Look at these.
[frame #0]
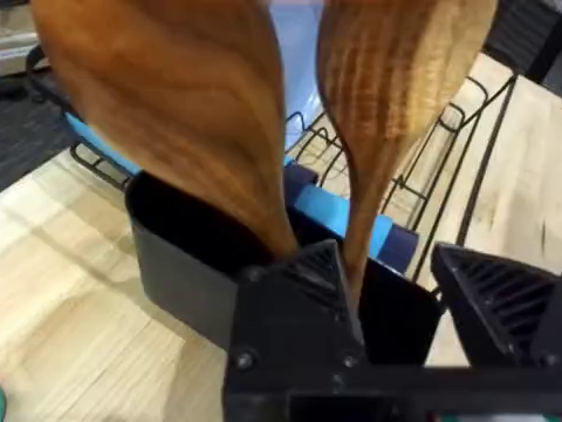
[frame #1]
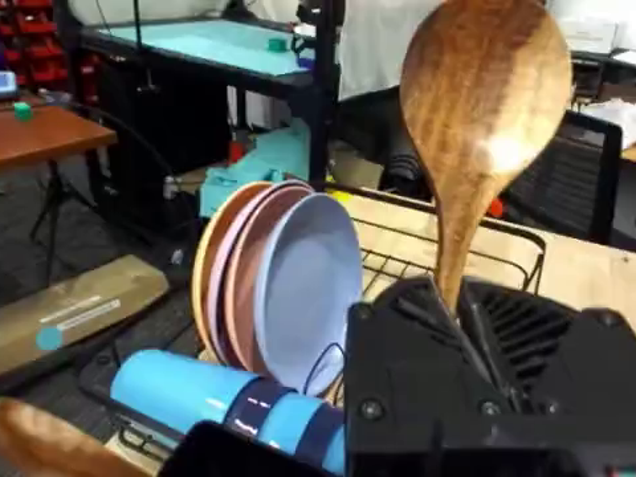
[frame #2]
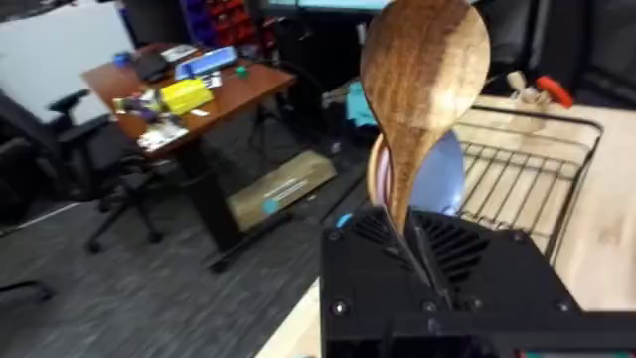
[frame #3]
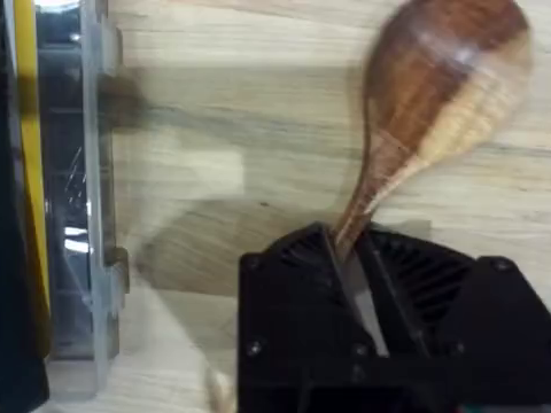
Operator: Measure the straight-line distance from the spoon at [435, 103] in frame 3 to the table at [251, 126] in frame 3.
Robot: 85 millimetres
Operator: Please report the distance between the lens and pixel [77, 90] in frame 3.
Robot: 160 millimetres
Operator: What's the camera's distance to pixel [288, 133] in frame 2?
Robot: 2657 millimetres
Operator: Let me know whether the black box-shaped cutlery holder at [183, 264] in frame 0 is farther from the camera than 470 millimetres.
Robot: nope
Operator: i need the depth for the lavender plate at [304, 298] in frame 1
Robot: 443 millimetres
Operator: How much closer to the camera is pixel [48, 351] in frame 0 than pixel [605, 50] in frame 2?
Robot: 1079 millimetres
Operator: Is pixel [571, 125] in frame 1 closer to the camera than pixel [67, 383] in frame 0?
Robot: nope
